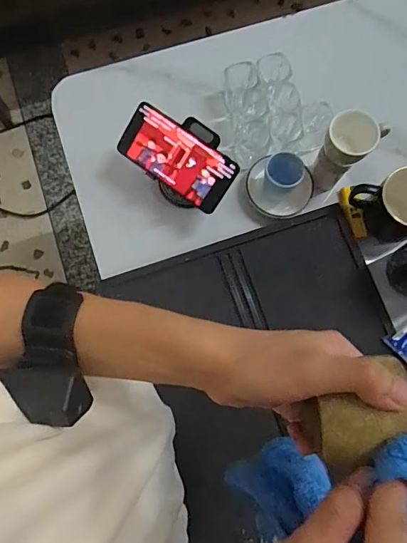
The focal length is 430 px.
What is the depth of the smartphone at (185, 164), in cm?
58.8
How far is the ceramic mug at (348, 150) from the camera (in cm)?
61.1
